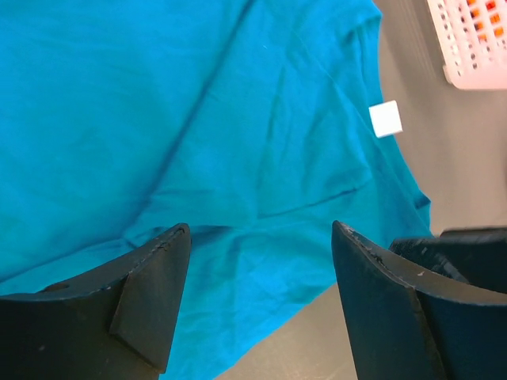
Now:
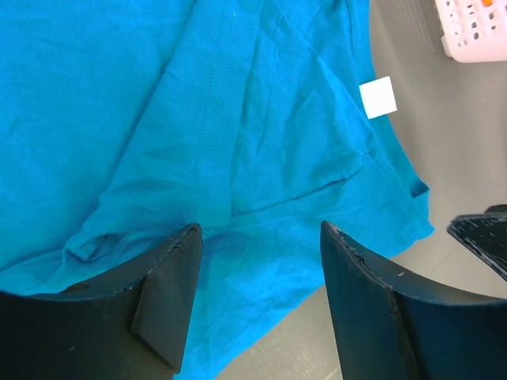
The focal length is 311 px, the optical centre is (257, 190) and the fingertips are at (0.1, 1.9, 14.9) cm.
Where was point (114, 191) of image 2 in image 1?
[163, 192]
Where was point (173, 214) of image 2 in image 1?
[210, 213]
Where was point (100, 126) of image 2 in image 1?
[152, 136]
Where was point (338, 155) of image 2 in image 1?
[350, 169]
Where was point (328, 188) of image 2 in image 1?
[340, 196]
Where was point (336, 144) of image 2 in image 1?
[348, 159]
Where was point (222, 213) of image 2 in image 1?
[250, 215]
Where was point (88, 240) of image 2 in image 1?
[142, 231]
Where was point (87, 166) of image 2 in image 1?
[141, 170]
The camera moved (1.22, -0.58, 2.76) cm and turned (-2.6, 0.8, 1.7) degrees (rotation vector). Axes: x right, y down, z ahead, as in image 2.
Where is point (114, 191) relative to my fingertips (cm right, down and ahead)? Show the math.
Same point in image 1: (163, 192)
Lens distortion: small
Without the rotation = (163, 192) rotated by (2.6, -0.8, -1.7) degrees = (158, 181)
Shift in x = 158 - 114 = 44 px
Pixels from centre = 158 - 257 = -99 px
Depth = (focal length × move right - pixels from centre × move ahead) / shift = (311 × 1.22 - (-99) × 2.76) / 44 = (379.42 - (-273.24)) / 44 = 652.66 / 44 = 14.8 cm
Right of the camera = (x - centre x) × depth / focal length = (114 - 257) × 14.8 / 311 = -6.8 cm
Down from the camera = (y - centre y) × depth / focal length = (191 - 190) × 14.8 / 311 = 0.0 cm
Offset = (right, down, depth) - fingertips = (-6.8, 0.0, 14.8) - (0.1, 1.9, 14.9) = (-6.9, -1.9, -0.1) cm
Would the fingertips close on that exact spot? no
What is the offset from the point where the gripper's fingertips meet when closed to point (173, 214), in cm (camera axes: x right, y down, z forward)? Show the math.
Same point in image 1: (210, 213)
Lens distortion: small
Without the rotation = (210, 213) rotated by (2.6, -0.8, -1.7) degrees = (206, 200)
Shift in x = 206 - 173 = 33 px
Pixels from centre = 206 - 257 = -51 px
Depth = (focal length × move right - pixels from centre × move ahead) / shift = (311 × 1.22 - (-51) × 2.76) / 33 = (379.42 - (-140.76)) / 33 = 520.18 / 33 = 15.8 cm
Right of the camera = (x - centre x) × depth / focal length = (173 - 257) × 15.8 / 311 = -4.3 cm
Down from the camera = (y - centre y) × depth / focal length = (214 - 190) × 15.8 / 311 = 1.2 cm
Offset = (right, down, depth) - fingertips = (-4.3, 1.2, 15.8) - (0.1, 1.9, 14.9) = (-4.4, -0.7, 0.9) cm
Would the fingertips close on that exact spot? maybe
